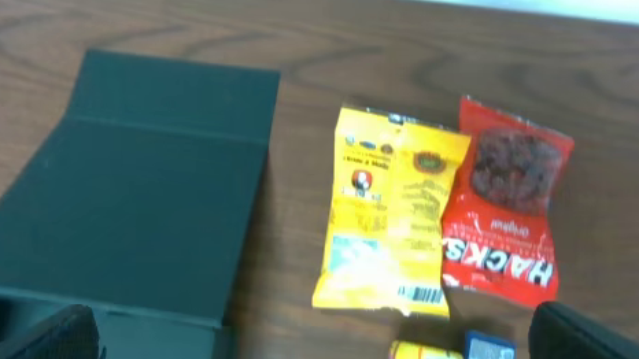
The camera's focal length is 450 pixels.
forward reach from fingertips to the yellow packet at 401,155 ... 29 centimeters
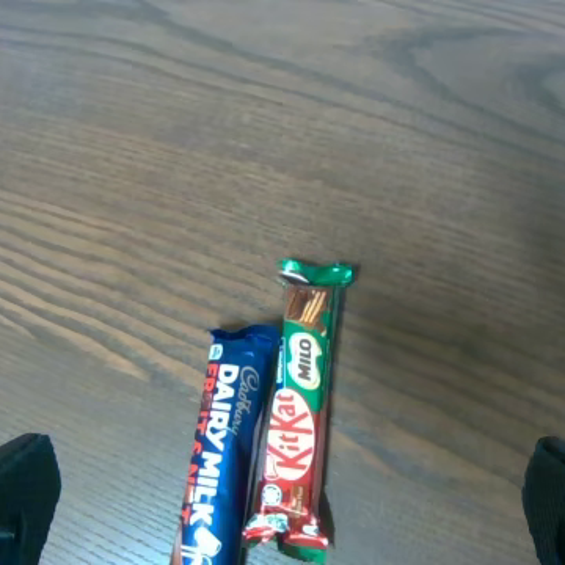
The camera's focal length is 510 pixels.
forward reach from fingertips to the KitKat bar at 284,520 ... 9 centimeters
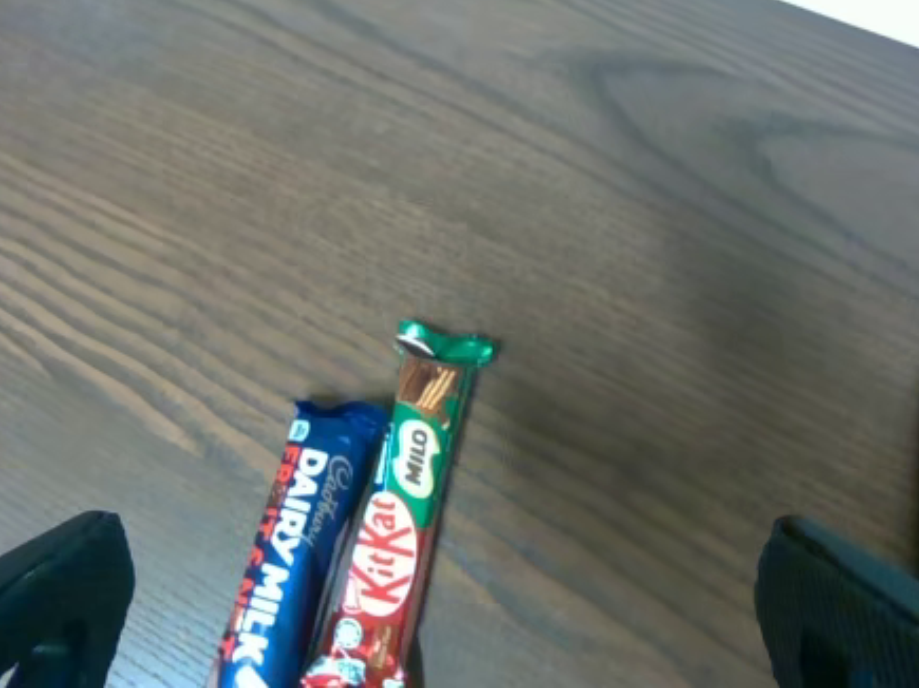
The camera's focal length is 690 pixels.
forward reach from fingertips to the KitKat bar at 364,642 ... 9 centimeters
